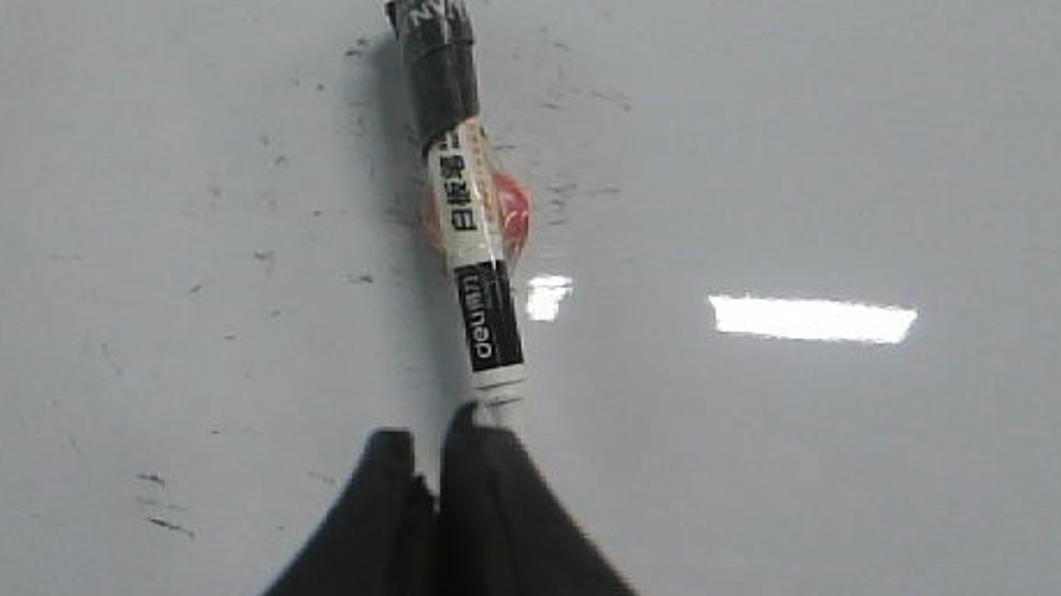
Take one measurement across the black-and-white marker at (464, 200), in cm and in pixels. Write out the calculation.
Real size ≈ 1.7 cm
Edge pixels: (434, 208), (497, 193)
Size in the image = √((497 - 434)² + (208 - 193)²) = 65 px
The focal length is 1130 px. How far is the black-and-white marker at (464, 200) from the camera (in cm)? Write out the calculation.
Depth = focal length × real size / size in the image = 1130 × 1.7 / 65 = 29.6 cm
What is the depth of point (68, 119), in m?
0.327
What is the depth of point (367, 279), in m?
0.323
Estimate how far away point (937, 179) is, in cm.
32.9
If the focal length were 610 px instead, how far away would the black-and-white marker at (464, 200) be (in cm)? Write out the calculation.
Depth = focal length × real size / size in the image = 610 × 1.7 / 65 = 16.0 cm
